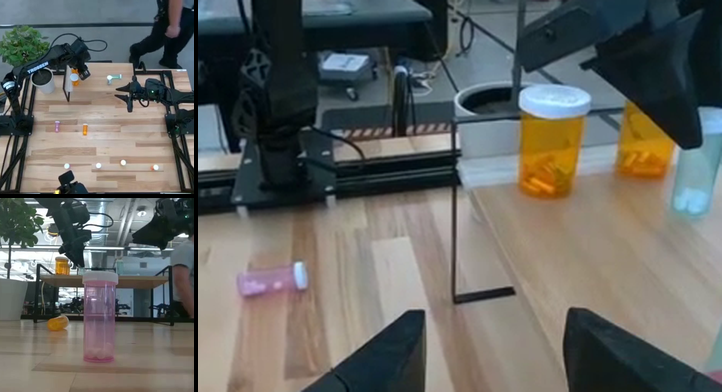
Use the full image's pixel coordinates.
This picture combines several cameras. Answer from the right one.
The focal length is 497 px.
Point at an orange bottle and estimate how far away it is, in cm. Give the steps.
Location: (555, 141)
Endpoints: (555, 85), (555, 197)
Span in the image = 197 - 85 = 112 px
Actual span ≈ 7.4 cm
Depth = focal length * actual span / span in the image = 497 * 7.4 / 112 = 32.8 cm
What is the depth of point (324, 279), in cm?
50.2
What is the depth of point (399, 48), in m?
0.999
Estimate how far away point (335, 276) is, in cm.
50.7
